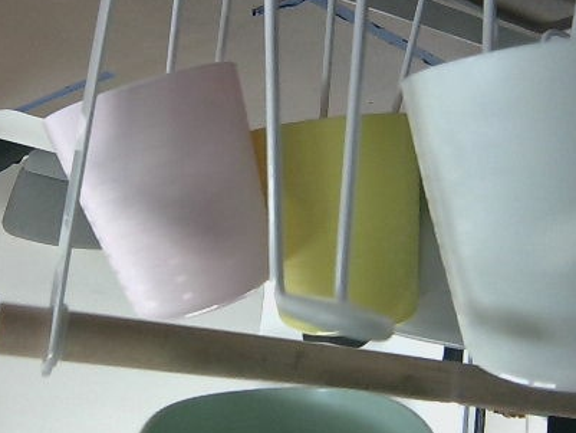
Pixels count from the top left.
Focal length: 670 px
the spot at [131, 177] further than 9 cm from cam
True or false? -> true
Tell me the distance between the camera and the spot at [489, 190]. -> ~17.1 cm
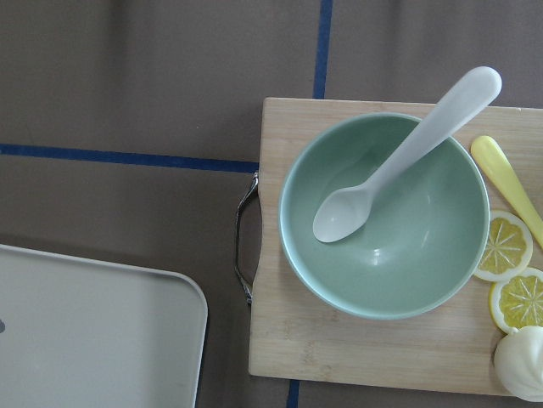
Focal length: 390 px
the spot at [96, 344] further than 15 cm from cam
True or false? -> true
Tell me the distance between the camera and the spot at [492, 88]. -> ~22.6 cm
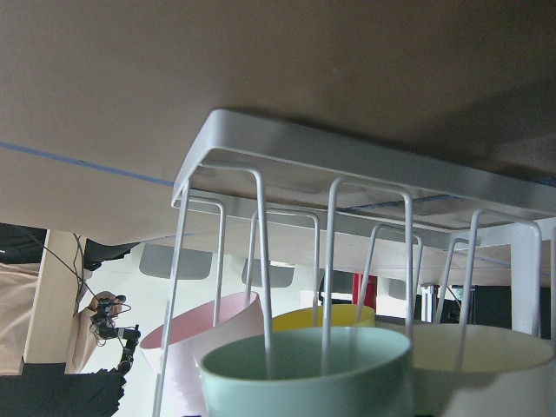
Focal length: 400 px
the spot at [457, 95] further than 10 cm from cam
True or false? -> true
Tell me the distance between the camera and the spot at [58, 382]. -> ~108.5 cm
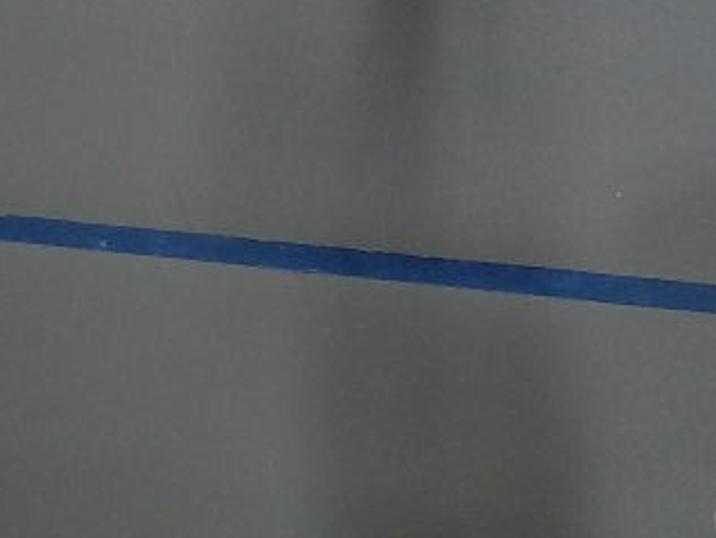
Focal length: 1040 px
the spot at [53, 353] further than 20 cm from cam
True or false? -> true
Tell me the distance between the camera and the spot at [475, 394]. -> ~36.7 cm
